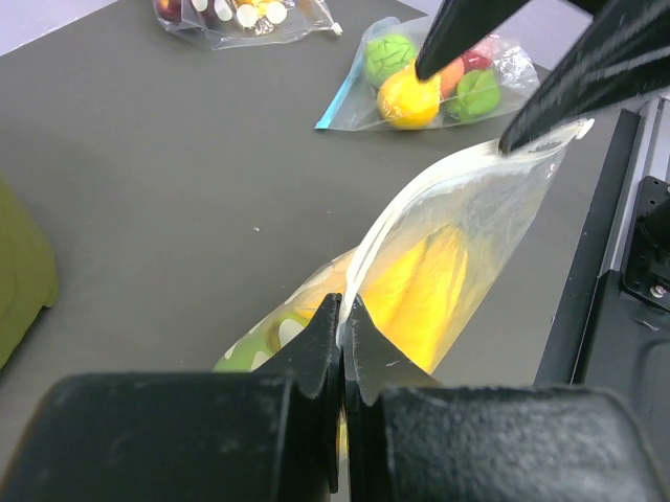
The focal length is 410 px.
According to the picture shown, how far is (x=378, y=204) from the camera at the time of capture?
0.453 metres

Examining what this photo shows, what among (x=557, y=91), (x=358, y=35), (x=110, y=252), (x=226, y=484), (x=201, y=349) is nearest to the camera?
(x=226, y=484)

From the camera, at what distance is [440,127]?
523mm

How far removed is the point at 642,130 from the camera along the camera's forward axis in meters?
0.594

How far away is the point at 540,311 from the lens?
412 mm

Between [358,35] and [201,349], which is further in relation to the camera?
[358,35]

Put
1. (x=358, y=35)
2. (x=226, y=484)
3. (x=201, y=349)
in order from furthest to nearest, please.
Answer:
(x=358, y=35), (x=201, y=349), (x=226, y=484)

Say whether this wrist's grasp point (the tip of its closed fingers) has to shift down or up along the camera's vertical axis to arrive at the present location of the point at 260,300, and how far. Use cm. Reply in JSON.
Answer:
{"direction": "down", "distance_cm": 2.6}

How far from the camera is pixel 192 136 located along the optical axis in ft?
1.532

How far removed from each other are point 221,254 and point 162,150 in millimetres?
153

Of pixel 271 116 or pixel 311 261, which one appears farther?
pixel 271 116

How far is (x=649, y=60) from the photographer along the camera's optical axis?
154mm

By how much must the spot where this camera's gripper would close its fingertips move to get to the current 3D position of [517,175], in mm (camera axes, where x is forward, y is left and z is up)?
(32, -78, 53)

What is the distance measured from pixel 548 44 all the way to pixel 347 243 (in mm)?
519

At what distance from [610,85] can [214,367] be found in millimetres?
320

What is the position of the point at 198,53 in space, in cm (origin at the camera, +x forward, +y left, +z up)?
(54.4, 19.0, 26.5)

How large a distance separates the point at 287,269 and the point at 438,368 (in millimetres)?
167

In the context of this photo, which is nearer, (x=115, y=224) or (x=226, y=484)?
(x=226, y=484)

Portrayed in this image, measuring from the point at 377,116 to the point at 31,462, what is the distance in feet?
1.706

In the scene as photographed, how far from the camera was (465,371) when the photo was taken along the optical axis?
0.367 m

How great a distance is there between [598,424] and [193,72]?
58.7 cm

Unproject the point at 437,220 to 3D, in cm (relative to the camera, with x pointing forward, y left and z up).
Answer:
(17.2, -4.1, 1.3)

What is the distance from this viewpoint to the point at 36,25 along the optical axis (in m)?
0.510

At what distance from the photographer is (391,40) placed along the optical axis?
0.511 metres

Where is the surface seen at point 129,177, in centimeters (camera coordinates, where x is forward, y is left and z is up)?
(42.6, 22.2, 7.8)

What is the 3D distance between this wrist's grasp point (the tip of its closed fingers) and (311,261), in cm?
25.6

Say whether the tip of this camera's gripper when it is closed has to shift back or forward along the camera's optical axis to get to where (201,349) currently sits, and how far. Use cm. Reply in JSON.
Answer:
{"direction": "forward", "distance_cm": 19.5}
